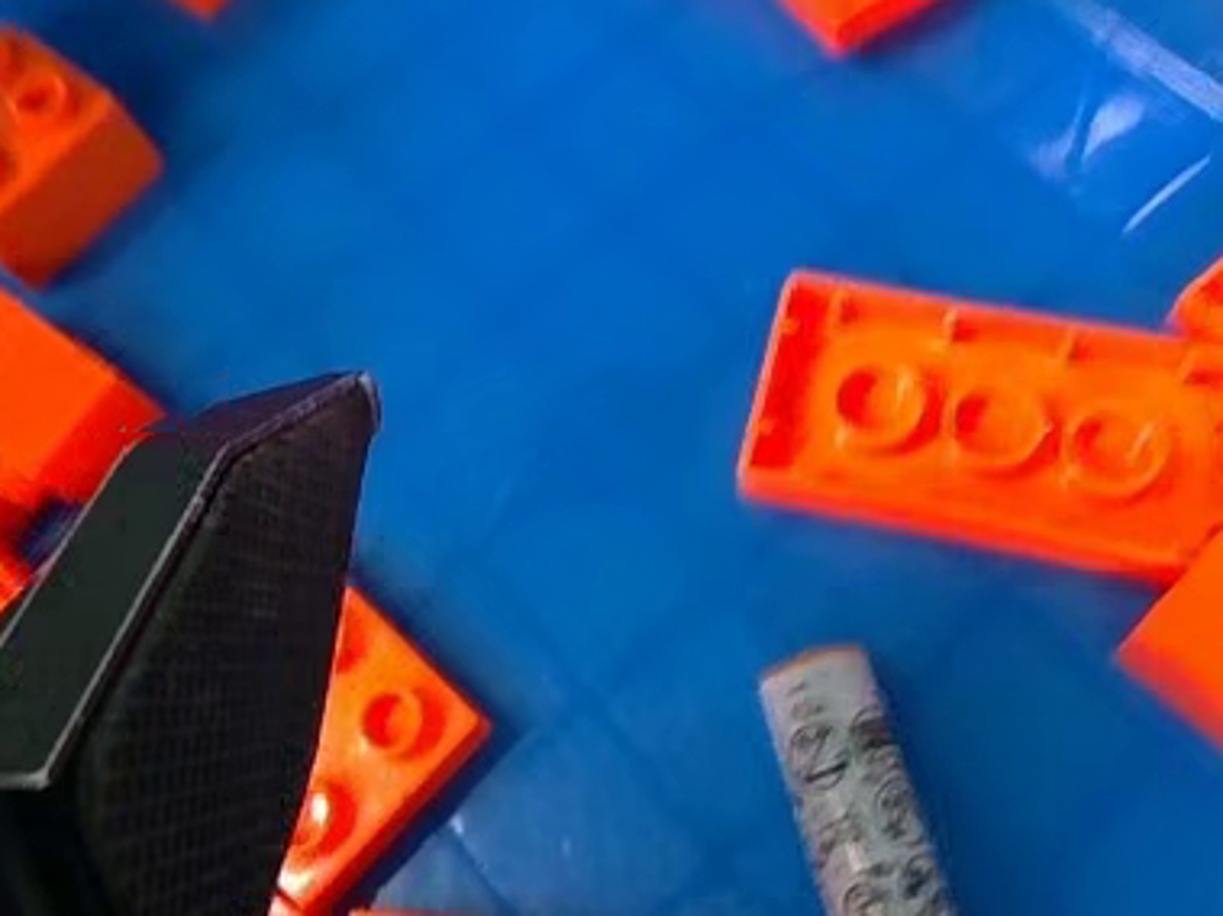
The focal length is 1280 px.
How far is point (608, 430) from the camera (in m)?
0.18
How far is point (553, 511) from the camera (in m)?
0.18
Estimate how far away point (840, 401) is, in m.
0.17
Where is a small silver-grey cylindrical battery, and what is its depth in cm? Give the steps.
Location: (882, 859)
Edges: (816, 884), (933, 845)
Apparent size = √((933 − 816)² + (884 − 845)²) = 123 px
Actual size ≈ 1.4 cm
Depth = focal length × actual size ÷ apparent size = 1280 × 1.4 ÷ 123 = 14.6 cm
